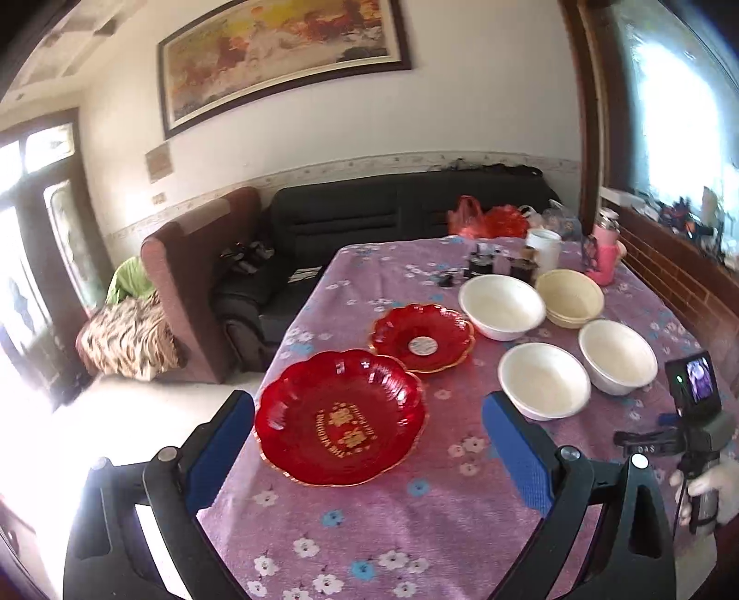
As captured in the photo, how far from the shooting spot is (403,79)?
1331 mm

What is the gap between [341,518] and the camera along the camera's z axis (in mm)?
233

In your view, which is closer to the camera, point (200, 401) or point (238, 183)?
point (200, 401)

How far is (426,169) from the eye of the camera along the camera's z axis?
5.432 feet

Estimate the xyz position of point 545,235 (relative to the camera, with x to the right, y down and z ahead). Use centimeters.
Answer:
(41.6, -17.9, 56.1)

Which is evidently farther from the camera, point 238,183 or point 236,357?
point 238,183

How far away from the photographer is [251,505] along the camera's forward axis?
24.1cm

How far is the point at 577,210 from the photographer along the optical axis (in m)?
1.596

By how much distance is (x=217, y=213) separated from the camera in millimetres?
1335

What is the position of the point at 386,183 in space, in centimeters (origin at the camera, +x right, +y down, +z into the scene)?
(10.0, -75.0, 155.9)

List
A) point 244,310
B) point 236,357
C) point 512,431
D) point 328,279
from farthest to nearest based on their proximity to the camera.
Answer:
1. point 236,357
2. point 244,310
3. point 328,279
4. point 512,431

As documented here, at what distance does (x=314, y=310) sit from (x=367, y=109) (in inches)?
61.49

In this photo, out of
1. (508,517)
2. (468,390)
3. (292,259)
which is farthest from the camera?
(292,259)

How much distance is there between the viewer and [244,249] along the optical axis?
142.3 centimetres

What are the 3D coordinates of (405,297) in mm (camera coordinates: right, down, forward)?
(75, -29, 589)

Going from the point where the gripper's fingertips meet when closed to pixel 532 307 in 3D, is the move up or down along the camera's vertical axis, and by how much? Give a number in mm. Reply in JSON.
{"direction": "up", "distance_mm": 41}

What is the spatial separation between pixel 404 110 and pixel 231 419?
1906 mm

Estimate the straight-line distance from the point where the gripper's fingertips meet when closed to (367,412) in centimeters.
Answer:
23.8

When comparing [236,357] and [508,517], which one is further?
[236,357]

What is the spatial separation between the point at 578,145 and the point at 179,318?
9.030 feet

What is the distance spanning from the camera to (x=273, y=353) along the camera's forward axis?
145.7cm

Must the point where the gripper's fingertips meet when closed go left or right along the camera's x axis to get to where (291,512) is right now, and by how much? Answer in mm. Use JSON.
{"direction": "left", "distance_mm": 82}

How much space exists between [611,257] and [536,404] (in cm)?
46.4

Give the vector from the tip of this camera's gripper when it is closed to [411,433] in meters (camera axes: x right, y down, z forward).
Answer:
(0.046, 0.096, 0.151)

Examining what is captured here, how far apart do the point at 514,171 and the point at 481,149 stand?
259 mm

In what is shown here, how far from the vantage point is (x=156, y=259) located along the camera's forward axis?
1000mm

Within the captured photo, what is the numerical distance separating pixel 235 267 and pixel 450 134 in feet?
4.986
